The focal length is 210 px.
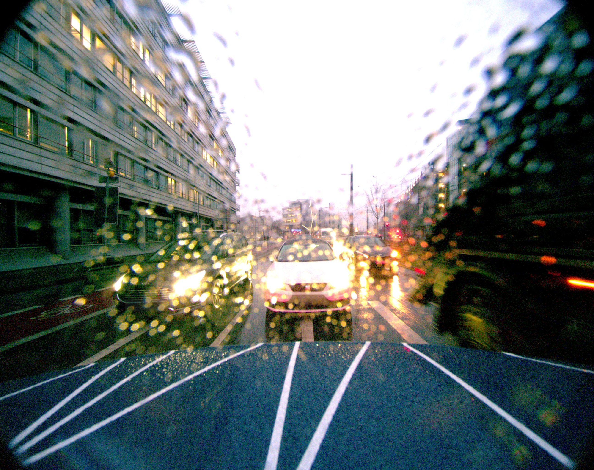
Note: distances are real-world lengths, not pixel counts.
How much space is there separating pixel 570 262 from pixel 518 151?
1.03 m

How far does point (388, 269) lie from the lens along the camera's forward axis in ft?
27.4

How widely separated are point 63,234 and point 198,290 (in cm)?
1261

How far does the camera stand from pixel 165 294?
3545 mm

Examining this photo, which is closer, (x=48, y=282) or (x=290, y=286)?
(x=290, y=286)

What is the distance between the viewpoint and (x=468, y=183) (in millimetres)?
2161

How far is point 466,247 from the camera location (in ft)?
7.17

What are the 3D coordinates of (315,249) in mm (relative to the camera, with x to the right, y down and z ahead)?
(447, 302, 5386)

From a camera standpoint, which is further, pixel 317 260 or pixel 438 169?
pixel 317 260

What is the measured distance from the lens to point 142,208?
1695 cm

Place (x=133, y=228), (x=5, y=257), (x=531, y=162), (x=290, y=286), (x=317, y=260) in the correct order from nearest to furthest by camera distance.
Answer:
(x=531, y=162)
(x=290, y=286)
(x=317, y=260)
(x=5, y=257)
(x=133, y=228)

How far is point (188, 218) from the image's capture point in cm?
2659

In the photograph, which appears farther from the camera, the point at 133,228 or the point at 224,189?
the point at 224,189

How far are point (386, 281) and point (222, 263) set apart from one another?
17.8 ft

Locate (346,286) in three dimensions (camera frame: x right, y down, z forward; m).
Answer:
(0.92, 0.93, 3.96)

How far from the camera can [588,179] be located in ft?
4.86

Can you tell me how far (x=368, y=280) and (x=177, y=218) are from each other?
22106mm

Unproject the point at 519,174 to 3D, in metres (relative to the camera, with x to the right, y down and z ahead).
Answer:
(2.07, -0.59, 1.95)

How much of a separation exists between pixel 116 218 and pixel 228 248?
9.00 meters

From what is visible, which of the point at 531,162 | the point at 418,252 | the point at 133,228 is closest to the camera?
the point at 531,162

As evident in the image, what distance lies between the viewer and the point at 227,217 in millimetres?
28290

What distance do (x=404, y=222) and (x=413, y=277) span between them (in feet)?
130

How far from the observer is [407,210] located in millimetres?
38255
